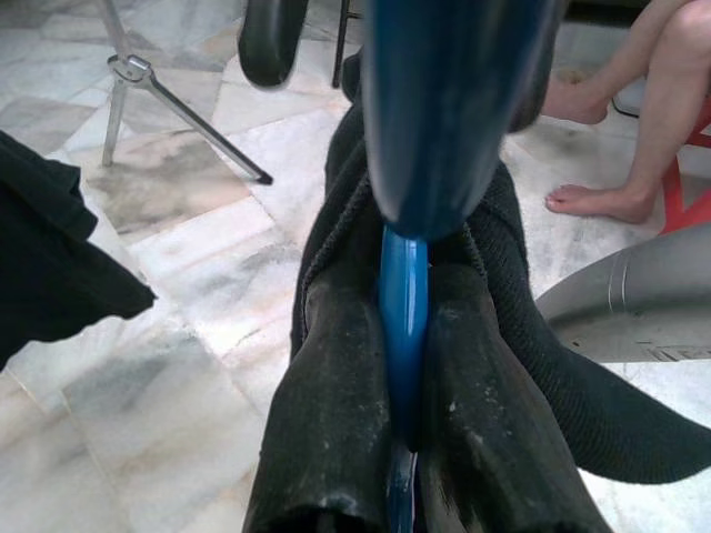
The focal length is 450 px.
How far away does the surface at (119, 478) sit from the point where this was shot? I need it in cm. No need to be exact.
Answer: 74
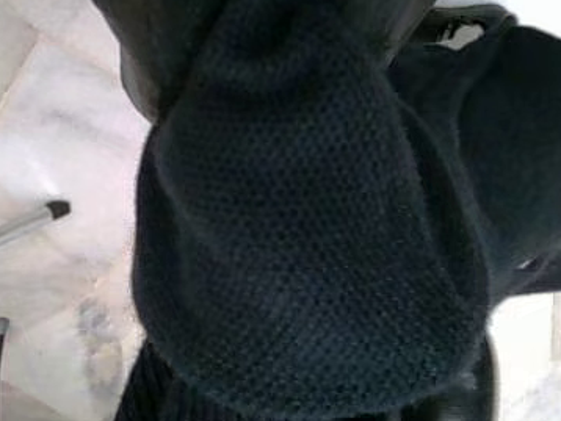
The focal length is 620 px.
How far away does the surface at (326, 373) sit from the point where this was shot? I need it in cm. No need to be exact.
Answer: 6
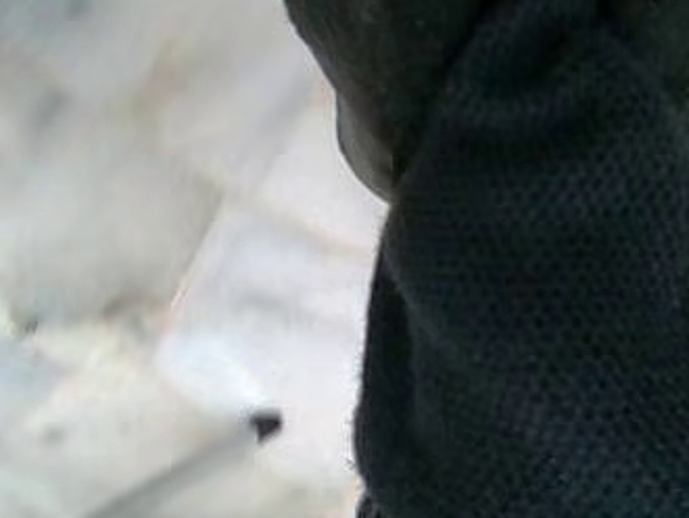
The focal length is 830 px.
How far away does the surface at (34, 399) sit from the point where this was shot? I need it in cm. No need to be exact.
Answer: 100
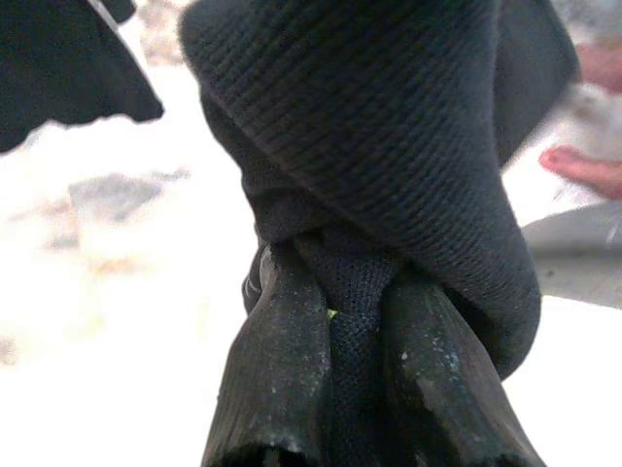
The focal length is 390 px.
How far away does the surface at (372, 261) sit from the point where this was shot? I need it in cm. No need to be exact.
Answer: 7
